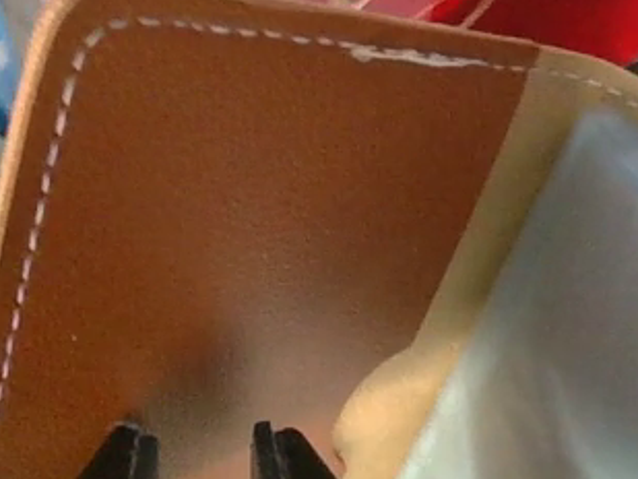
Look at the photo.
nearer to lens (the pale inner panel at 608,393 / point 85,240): point 85,240
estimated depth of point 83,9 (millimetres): 62
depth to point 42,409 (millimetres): 80
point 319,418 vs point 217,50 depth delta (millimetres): 35
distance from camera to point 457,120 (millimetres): 91
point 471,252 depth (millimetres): 105
